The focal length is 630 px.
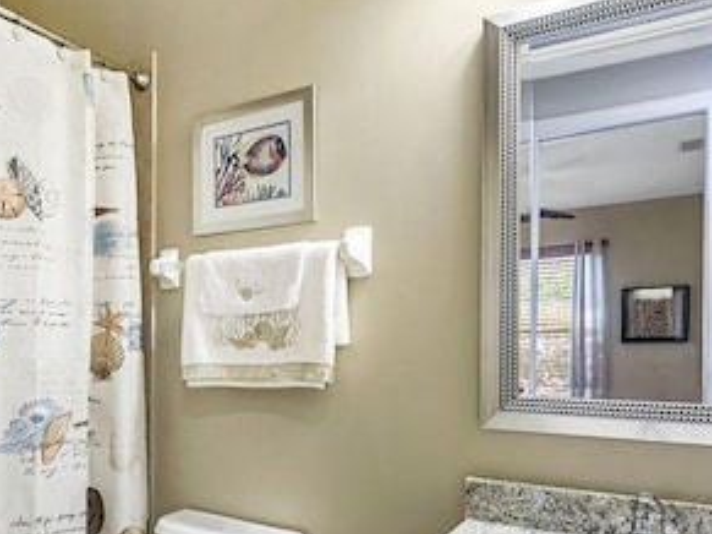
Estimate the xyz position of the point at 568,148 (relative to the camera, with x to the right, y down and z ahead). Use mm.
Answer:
(413, -229, 1470)

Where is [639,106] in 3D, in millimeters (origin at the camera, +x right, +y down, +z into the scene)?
(528, -297, 1439)

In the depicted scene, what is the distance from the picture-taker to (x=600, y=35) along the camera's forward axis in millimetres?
1467

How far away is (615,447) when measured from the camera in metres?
1.35

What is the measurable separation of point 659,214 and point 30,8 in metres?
2.05

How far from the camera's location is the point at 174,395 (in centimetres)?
176

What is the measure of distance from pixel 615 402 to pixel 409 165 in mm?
672

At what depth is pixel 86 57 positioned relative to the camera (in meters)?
1.71

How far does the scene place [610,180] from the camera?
143 centimetres

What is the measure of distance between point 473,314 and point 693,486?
0.51m

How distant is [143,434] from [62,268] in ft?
1.76

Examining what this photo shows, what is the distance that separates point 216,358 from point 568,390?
84 centimetres

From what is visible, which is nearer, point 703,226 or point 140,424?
point 703,226

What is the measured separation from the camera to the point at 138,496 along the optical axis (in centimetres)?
167

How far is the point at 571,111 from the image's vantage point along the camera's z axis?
58.1 inches

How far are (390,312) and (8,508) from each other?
41.4 inches

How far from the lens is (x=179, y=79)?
1.86 meters

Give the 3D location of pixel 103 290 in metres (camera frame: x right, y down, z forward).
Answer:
(-0.72, 0.07, 1.71)

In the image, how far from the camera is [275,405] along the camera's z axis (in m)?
1.64

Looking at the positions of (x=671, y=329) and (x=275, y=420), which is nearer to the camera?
(x=671, y=329)

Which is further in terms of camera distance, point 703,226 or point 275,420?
point 275,420
